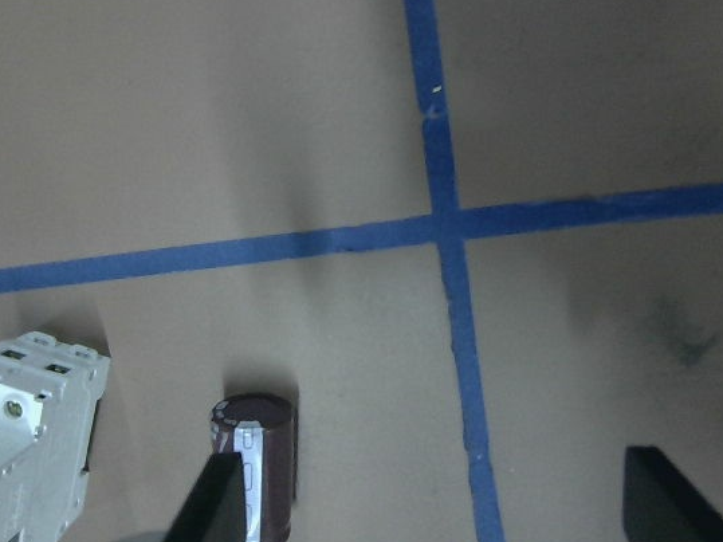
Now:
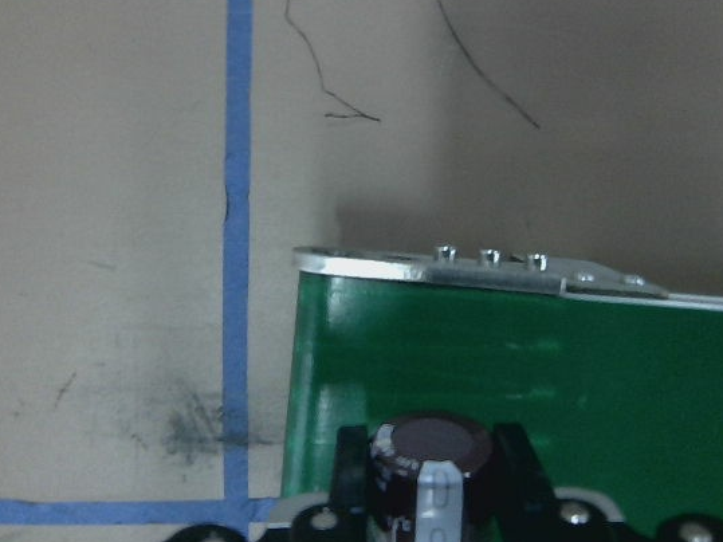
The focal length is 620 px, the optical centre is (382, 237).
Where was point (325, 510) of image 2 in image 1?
on the gripper
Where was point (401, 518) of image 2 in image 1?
moved
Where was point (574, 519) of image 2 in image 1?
on the gripper
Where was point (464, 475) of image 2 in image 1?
moved
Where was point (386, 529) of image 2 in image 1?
moved
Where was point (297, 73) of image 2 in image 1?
out of view
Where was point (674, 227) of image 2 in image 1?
out of view
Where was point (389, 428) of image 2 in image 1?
moved
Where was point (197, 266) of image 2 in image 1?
out of view
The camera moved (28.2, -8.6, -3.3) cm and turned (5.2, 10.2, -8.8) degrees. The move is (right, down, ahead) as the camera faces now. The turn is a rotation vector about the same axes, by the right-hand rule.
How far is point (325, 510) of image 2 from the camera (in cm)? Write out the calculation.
In image 1: it moves with the camera, so can't triangulate
Depth by eye ≈ 11.5 cm
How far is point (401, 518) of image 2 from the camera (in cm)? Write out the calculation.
In image 1: it moved, so can't triangulate
Depth by eye ≈ 13.4 cm
